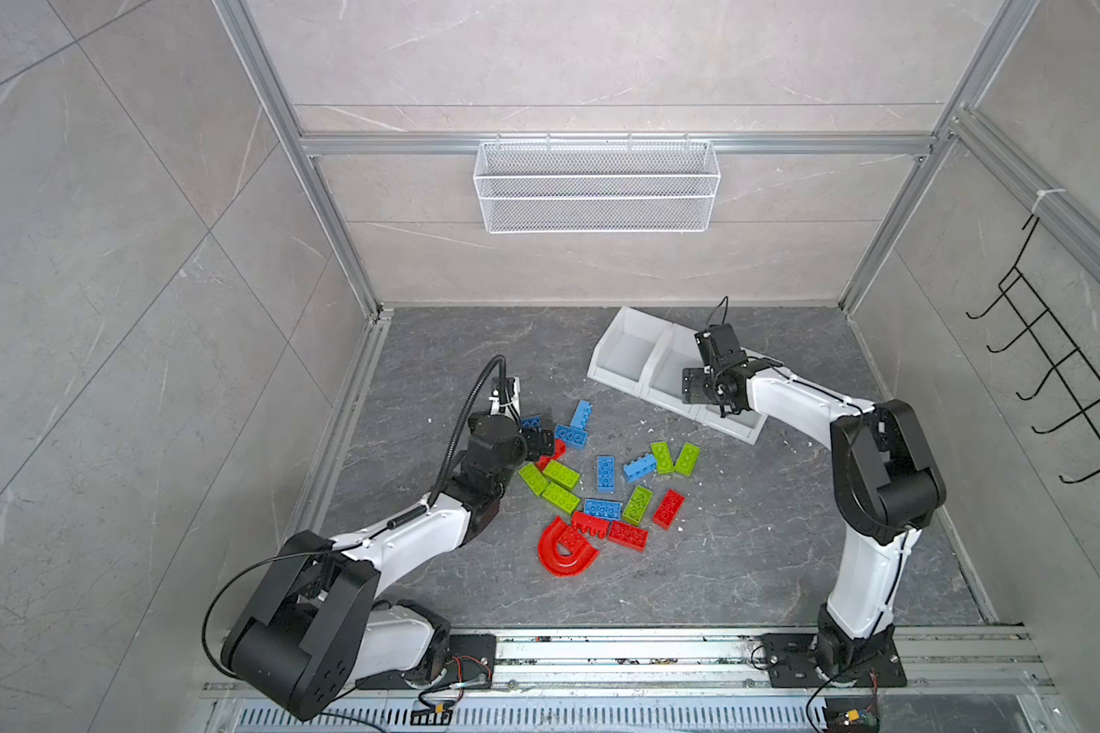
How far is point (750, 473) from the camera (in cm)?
95.2
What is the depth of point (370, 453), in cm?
98.0
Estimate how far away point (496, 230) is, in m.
0.966
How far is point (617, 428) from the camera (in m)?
1.015
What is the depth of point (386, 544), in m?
0.500
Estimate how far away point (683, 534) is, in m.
0.877
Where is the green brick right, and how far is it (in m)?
(634, 511), 0.882 m
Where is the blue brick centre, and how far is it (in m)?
(605, 472), 0.929 m
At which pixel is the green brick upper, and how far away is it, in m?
(566, 476), 0.929 m
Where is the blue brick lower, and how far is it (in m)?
(609, 510), 0.886 m
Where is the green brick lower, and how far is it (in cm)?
(560, 496), 90.5 cm
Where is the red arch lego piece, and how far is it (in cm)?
(582, 552), 84.8 cm
